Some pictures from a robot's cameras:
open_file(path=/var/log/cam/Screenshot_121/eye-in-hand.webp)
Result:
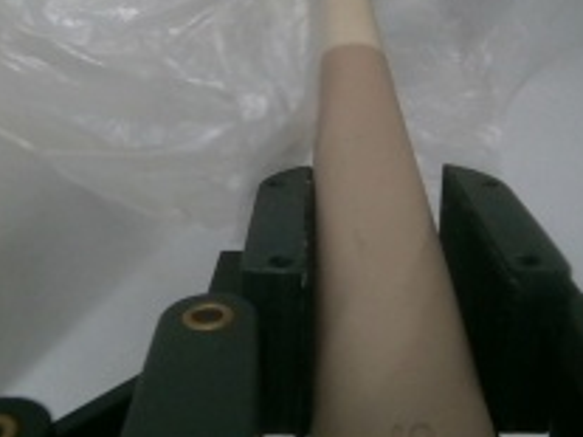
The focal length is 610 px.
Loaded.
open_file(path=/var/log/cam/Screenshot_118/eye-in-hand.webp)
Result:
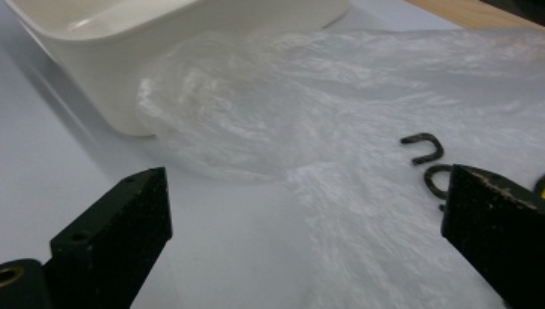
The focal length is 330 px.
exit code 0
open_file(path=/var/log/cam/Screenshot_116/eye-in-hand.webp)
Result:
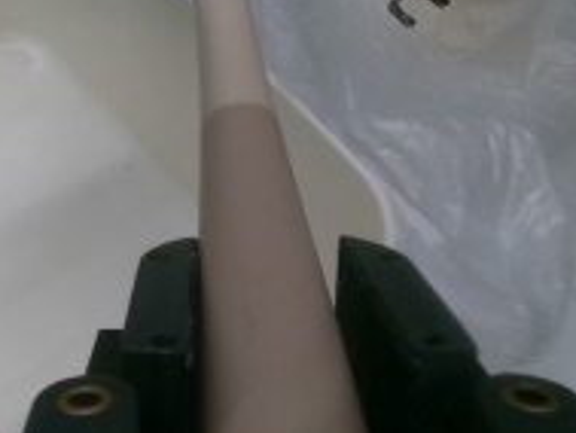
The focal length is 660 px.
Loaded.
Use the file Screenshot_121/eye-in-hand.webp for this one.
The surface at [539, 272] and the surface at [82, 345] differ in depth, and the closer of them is the surface at [539, 272].
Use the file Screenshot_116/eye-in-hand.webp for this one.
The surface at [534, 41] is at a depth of 16.4 in.
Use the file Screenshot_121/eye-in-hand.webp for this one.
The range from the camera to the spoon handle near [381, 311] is 3.1 in.
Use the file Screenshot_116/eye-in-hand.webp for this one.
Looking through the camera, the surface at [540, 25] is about 16.8 in away.
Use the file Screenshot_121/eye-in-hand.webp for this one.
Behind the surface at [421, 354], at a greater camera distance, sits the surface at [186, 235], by 4.4 in.
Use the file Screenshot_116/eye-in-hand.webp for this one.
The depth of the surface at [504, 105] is 14.9 in.
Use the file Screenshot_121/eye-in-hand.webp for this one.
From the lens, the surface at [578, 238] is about 7.5 in away.
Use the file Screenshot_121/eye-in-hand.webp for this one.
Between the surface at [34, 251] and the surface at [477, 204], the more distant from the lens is the surface at [34, 251].
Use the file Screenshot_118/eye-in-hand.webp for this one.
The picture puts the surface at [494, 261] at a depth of 3.0 in.
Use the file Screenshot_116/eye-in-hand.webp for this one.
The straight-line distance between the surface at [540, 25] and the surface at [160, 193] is 10.3 in.
